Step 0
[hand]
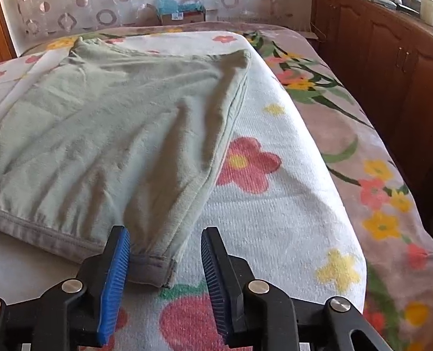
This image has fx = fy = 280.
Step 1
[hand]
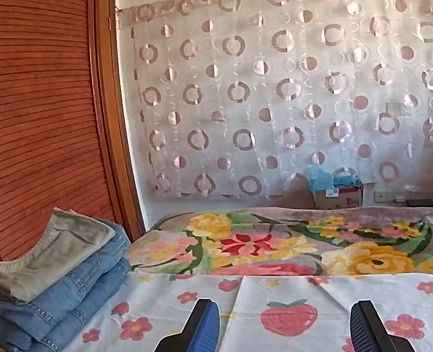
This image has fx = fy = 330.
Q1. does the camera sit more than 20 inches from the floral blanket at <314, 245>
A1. Yes

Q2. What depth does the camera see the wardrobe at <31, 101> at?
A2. About 41 inches from the camera.

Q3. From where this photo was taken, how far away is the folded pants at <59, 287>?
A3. Around 18 inches.

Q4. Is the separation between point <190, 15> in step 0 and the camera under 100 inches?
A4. Yes

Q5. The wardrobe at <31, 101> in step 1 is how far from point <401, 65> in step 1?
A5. 77 inches

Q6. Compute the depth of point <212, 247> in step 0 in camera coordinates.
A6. 4 inches or so.

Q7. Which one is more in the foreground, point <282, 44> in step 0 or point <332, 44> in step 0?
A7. Point <282, 44> in step 0 is closest.

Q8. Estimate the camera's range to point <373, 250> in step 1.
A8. It's about 42 inches away.

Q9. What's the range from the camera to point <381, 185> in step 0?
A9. Its depth is about 23 inches.

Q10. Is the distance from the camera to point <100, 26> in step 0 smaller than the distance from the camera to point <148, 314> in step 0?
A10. No

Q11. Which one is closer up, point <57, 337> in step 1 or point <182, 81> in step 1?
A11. It looks like point <57, 337> in step 1 is nearer.

